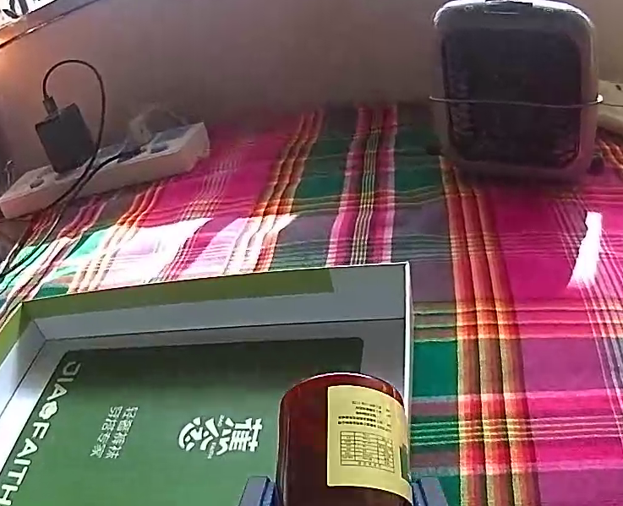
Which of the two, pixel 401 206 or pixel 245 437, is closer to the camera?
pixel 245 437

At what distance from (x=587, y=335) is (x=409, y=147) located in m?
0.258

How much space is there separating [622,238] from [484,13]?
0.173m

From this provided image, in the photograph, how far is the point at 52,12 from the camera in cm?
56.9

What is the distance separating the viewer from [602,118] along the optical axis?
16.47 inches

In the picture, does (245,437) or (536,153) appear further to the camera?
(536,153)

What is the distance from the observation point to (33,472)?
8.79 inches

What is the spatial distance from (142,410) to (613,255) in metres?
0.282

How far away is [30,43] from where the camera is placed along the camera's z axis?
1.947 ft

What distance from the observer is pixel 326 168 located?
17.24 inches

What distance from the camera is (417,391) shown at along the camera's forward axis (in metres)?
0.225

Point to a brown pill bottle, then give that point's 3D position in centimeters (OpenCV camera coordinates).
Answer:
(346,448), at (0.7, 4.1, 10.3)

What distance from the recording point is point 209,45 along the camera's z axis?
55.7cm

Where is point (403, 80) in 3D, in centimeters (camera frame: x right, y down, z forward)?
(9.5, -18.9, 53.4)

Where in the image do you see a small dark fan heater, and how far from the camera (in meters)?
(513, 84), 0.323 meters

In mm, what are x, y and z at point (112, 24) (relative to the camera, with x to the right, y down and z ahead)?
(-241, -291, 563)

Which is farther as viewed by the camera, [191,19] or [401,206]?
[191,19]

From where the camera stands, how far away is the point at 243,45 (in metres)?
0.549

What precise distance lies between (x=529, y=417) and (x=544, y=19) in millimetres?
254
